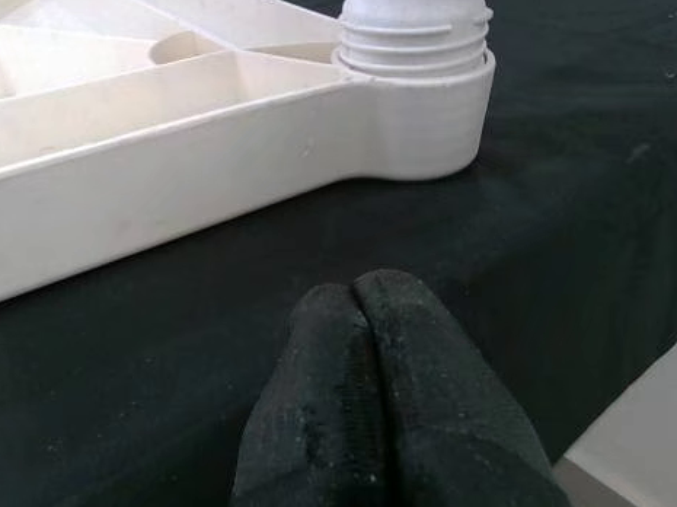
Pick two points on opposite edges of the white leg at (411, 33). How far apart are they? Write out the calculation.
Real size ≈ 4.6 cm
Opposite edges: (344, 33), (487, 33)
Size in the image = 487 − 344 = 143 px
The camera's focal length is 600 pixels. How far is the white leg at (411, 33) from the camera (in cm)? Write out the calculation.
Distance from the camera = focal length × real size ÷ size in the image = 600 × 4.6 ÷ 143 = 19.3 cm
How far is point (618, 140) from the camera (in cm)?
22.7
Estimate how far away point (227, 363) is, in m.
0.14
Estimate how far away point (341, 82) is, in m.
0.21
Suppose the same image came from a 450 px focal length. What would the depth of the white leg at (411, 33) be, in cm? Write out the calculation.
Distance from the camera = focal length × real size ÷ size in the image = 450 × 4.6 ÷ 143 = 14.5 cm
